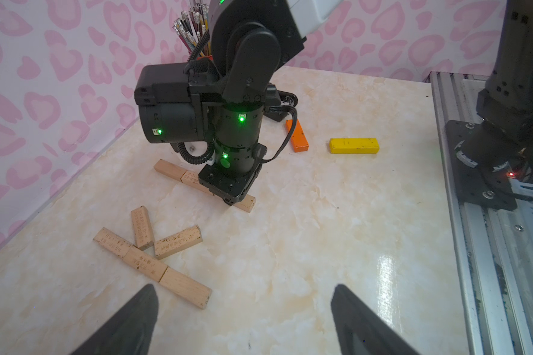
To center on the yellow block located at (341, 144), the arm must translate right.
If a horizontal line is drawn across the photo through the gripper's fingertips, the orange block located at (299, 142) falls above it.
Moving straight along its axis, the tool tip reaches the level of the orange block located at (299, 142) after 35.2 cm.
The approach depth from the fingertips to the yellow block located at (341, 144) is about 33.3 cm.
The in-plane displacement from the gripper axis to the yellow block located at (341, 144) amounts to 19.7 cm right and 3.9 cm down.
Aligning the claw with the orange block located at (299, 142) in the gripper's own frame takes 11.7 cm right and 4.0 cm down.
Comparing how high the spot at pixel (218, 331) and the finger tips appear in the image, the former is lower.
